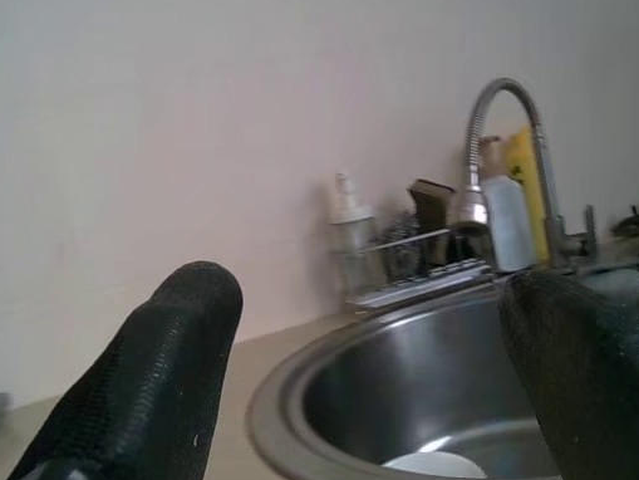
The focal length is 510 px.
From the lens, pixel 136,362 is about 6.5 cm away.
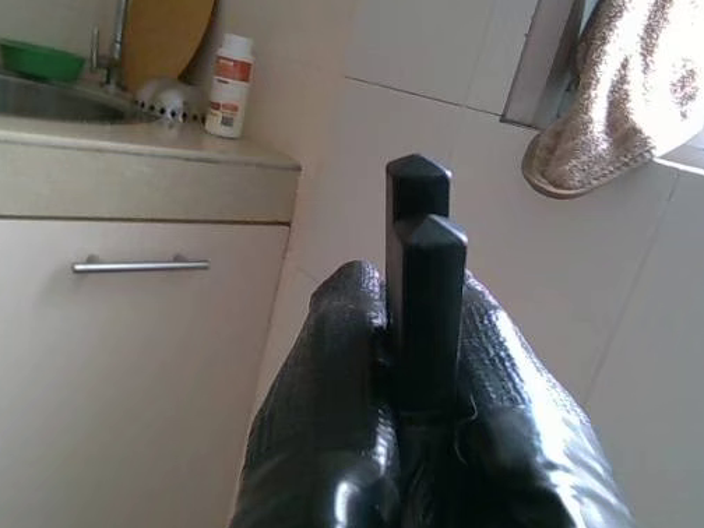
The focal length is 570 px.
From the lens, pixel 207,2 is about 85.2 cm away.
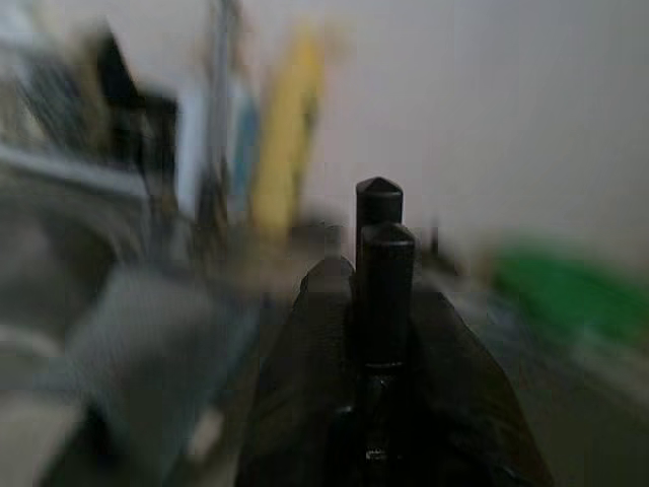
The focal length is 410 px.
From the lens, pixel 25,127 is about 41.9 cm away.
